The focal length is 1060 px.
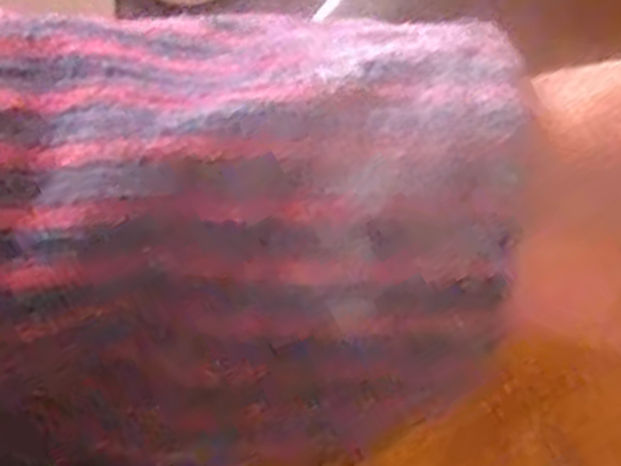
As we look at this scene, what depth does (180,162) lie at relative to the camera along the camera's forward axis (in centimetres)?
23.7

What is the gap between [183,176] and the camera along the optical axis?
23.7cm

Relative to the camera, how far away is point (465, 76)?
0.242 metres

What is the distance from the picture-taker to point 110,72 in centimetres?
24.7

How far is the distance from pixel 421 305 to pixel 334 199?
0.031m

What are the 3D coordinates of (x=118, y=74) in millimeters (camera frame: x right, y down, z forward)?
(-45, -37, 247)

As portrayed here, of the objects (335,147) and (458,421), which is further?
(458,421)

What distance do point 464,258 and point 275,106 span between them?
0.179 feet

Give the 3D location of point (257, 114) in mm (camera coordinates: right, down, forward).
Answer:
(-12, -27, 239)

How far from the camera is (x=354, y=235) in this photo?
0.237m

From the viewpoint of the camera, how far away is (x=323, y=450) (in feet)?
1.259

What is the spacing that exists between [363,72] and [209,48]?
0.040 m

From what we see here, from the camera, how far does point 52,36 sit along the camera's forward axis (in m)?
0.254

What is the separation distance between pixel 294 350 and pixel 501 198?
59 mm

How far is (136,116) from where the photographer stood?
9.47 inches

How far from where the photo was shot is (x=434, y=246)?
0.776 feet

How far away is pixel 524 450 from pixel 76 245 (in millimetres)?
232

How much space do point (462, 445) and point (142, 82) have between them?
222mm

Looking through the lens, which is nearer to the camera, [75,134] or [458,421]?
[75,134]

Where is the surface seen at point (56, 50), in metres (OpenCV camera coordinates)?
(-0.060, -0.043, 0.252)

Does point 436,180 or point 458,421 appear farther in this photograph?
point 458,421
